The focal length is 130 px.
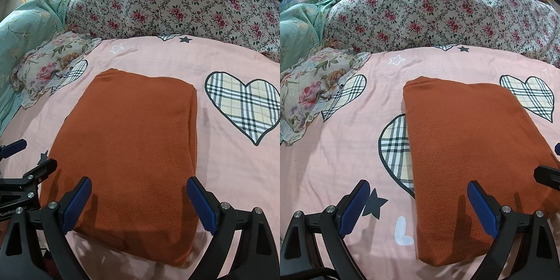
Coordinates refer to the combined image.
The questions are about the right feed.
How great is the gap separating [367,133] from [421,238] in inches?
8.23

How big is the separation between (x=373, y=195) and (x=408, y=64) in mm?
372

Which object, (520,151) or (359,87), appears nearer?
(520,151)

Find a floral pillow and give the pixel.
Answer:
(308, 90)

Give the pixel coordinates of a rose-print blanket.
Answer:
(442, 23)

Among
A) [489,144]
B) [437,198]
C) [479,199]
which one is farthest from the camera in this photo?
[489,144]

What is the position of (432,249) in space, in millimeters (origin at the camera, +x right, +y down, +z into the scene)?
(14, 116, 105)

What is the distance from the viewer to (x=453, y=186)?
0.134 m

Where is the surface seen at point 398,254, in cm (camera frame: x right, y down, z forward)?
(-2.8, 14.7, 12.3)

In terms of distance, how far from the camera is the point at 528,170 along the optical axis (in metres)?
0.130

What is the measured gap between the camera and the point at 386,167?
20.2cm

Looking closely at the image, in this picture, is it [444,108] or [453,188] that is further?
[444,108]

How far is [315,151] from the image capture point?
0.242 m

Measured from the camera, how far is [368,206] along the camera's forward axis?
0.545 feet

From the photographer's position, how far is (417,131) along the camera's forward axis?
0.183 metres

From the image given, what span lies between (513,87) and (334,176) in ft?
1.588

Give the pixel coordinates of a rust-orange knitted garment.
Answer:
(468, 150)

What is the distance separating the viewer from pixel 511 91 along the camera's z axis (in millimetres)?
284

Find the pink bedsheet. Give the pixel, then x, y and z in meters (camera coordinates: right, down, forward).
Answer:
(334, 155), at (-0.172, 0.029, 0.228)

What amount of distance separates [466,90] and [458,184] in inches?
7.45

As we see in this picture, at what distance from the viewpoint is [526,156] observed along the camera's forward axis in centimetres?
14.1
